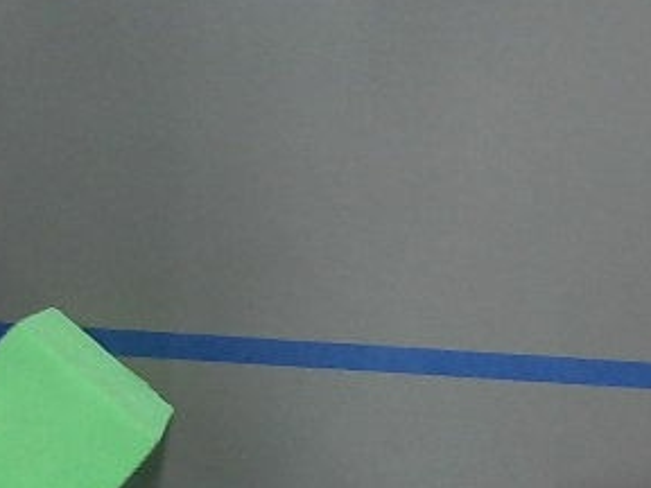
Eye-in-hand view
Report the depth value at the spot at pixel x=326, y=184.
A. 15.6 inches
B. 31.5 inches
A
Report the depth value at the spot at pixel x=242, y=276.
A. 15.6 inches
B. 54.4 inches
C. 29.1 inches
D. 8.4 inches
A
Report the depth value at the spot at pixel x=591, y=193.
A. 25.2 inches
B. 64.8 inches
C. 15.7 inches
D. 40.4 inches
C
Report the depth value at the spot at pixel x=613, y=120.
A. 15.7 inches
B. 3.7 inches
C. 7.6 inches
A
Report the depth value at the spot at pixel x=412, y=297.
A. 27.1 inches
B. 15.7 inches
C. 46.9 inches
B
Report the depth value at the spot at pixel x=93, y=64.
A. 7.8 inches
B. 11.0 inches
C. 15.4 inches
C
